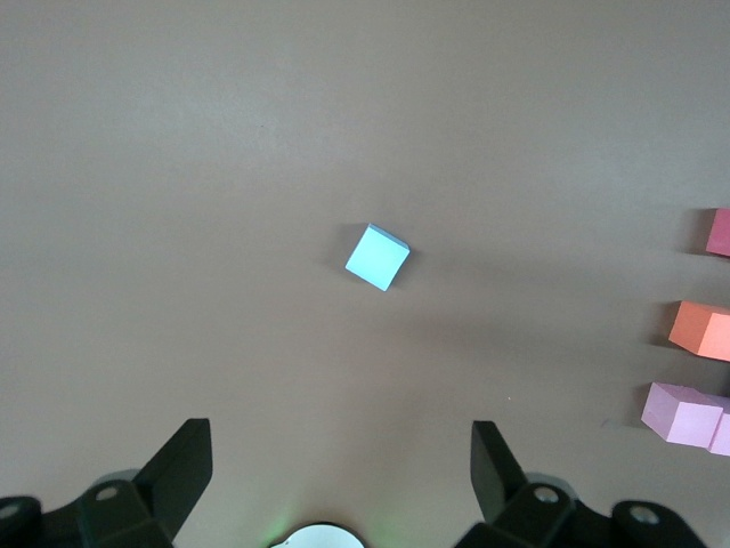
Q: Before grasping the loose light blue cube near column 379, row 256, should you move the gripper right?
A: yes
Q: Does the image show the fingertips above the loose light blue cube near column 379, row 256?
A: no
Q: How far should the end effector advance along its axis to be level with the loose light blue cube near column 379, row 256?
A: 0.399 metres
